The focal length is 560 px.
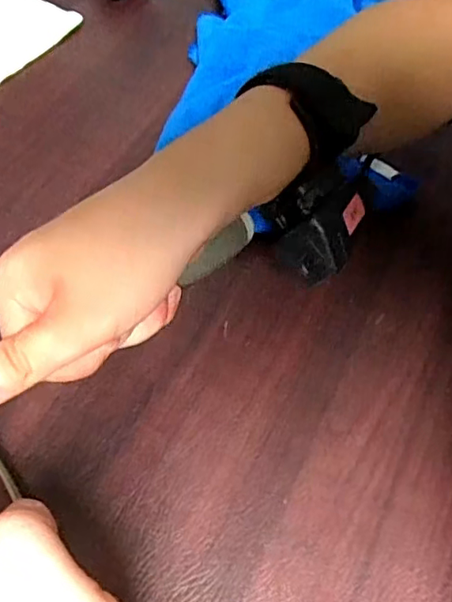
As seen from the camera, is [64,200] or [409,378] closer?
[409,378]

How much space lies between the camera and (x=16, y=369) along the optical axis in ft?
0.665

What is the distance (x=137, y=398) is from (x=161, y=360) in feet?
0.087

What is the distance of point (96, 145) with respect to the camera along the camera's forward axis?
0.429m

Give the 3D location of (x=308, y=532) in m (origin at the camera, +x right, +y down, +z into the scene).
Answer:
(0.039, 0.110, 0.275)

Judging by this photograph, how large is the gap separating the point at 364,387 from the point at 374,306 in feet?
0.180

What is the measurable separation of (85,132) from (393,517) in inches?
13.60

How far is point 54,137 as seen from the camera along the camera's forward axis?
0.428m

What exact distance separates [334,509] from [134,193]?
18.0cm

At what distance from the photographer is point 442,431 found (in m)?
0.306

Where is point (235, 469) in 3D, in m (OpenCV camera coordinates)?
(0.005, 0.085, 0.289)

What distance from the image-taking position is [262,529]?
0.901 feet

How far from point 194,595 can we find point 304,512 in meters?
0.063

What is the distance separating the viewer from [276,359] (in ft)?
1.057

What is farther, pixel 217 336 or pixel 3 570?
pixel 217 336

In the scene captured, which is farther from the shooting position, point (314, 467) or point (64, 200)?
point (64, 200)

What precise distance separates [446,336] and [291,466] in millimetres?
128

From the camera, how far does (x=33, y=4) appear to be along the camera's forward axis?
20.80 inches

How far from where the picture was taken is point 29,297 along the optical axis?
0.687 ft

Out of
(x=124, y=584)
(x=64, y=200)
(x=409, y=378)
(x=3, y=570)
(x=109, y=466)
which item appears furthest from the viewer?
(x=64, y=200)

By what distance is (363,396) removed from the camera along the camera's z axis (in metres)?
0.312

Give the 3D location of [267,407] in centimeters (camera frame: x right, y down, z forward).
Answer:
(2.2, 5.7, 30.8)

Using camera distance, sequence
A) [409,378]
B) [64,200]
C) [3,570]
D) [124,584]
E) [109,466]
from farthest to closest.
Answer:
[64,200] → [409,378] → [109,466] → [124,584] → [3,570]
